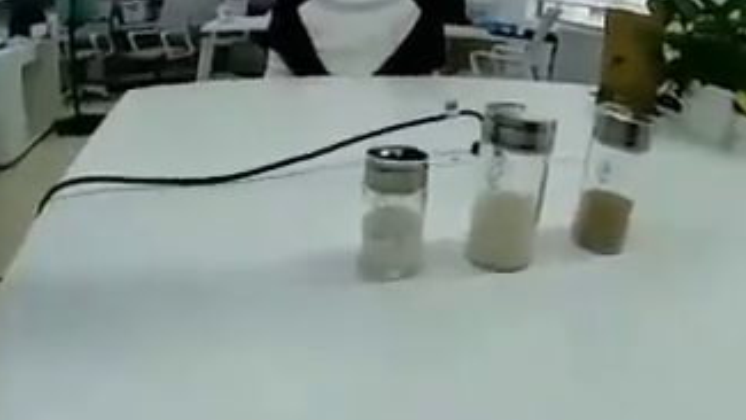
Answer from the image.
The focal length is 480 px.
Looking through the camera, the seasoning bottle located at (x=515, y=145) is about 329 millimeters away.
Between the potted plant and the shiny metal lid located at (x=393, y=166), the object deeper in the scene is the potted plant.
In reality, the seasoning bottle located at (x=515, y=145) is 45 millimeters wide.
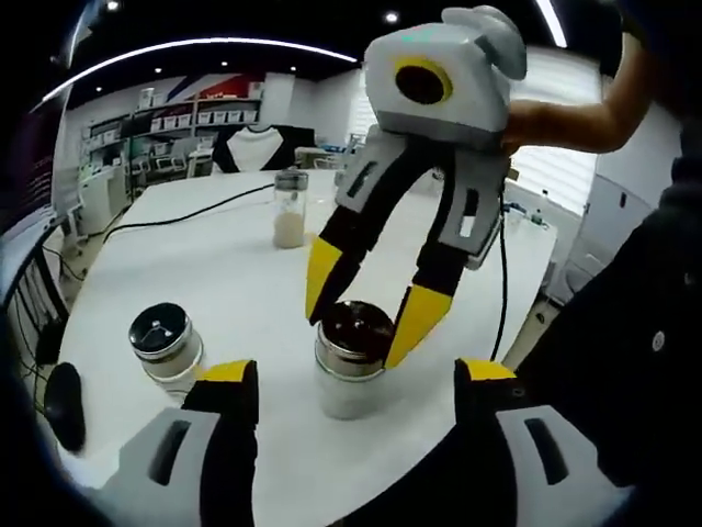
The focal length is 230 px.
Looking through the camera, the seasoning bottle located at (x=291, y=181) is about 323 millimeters away.
